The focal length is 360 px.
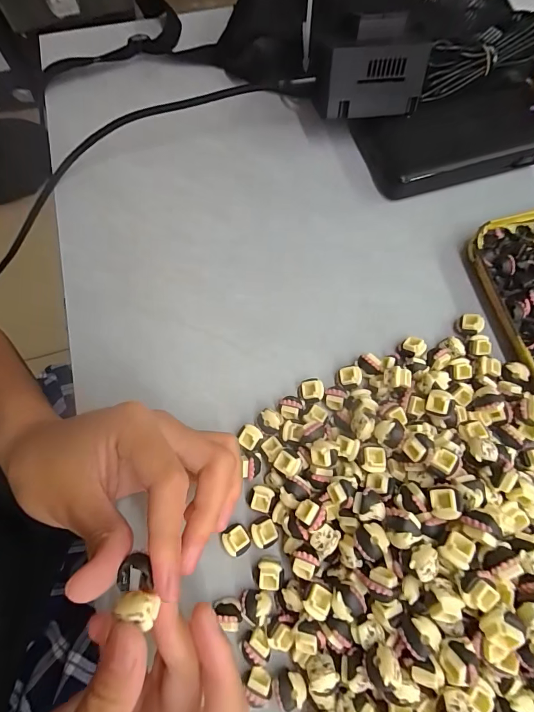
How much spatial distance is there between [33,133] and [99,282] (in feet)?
4.954

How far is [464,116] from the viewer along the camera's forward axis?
0.998 feet

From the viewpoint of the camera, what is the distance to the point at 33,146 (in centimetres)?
131.5

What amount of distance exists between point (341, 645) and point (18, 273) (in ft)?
3.936

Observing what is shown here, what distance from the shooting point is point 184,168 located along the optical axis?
311 mm

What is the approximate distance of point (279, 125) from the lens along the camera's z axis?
1.080ft

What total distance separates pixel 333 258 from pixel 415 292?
0.224ft

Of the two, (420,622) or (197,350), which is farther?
(197,350)

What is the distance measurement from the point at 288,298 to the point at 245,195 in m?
0.102

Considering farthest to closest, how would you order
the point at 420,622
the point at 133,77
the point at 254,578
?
1. the point at 133,77
2. the point at 254,578
3. the point at 420,622

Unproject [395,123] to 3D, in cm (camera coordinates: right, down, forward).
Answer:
(10.5, -19.0, 29.6)

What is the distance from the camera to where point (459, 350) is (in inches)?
9.80

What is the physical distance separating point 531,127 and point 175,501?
0.389m

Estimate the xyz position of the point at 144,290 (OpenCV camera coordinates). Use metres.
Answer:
(-0.093, -0.050, 0.272)

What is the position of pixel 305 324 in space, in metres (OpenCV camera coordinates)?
(0.028, -0.023, 0.267)

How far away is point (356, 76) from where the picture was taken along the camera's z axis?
0.891 ft

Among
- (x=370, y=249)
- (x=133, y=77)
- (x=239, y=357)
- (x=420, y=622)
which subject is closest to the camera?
(x=420, y=622)

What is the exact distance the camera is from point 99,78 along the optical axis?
1.118 ft

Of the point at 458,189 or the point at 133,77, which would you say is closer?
the point at 458,189

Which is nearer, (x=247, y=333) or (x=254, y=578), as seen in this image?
(x=254, y=578)

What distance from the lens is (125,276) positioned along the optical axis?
277mm

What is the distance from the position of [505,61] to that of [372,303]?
9.97 inches

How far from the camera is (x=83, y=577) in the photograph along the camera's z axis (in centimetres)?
12.5
